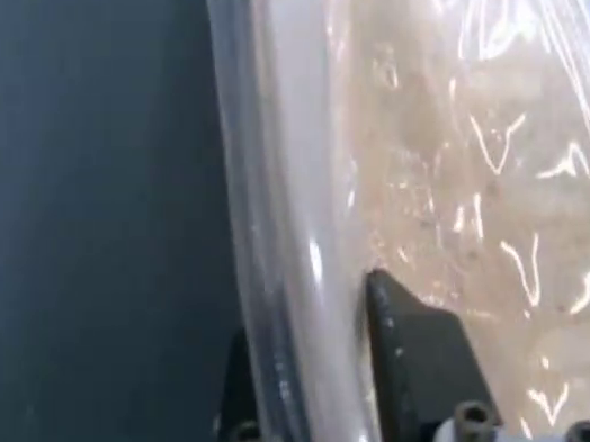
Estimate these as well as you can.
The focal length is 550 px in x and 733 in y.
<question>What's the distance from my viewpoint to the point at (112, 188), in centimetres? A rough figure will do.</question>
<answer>13</answer>
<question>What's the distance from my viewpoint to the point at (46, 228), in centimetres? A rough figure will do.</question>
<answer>11</answer>
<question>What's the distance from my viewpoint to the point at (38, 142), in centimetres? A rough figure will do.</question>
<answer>12</answer>
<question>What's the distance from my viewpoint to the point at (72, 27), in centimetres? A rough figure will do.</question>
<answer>13</answer>
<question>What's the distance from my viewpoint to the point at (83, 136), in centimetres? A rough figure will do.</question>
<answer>13</answer>
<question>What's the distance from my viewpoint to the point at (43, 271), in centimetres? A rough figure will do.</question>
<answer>11</answer>
